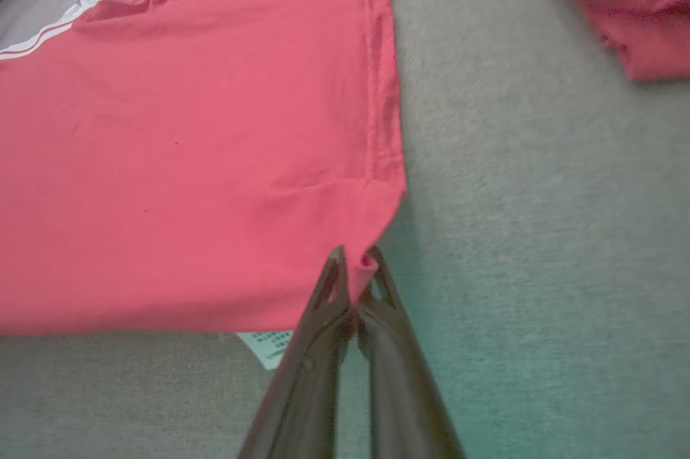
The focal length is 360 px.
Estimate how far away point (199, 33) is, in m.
0.257
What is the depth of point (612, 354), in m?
0.122
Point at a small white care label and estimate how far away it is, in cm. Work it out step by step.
Position in the image: (267, 344)
Opposite edges: (264, 331), (265, 368)
Size in pixels = √((265 - 264)² + (368 - 331)²) = 37 px
Real size ≈ 1.5 cm
Depth = focal length · real size / size in pixels = 360 · 1.5 / 37 = 14.6 cm
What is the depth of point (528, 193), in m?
0.150
